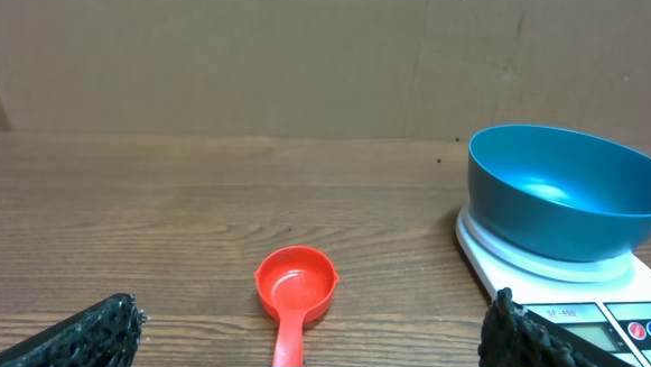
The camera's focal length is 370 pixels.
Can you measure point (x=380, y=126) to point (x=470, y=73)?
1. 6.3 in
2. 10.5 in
1. 6.3 in
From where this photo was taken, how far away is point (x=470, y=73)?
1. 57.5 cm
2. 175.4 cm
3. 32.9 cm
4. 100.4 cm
1. 57.5 cm
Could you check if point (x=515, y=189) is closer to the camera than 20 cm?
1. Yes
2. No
2. No
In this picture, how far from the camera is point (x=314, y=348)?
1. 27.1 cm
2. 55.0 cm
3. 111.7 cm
1. 27.1 cm
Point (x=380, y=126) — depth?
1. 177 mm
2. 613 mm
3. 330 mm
2. 613 mm
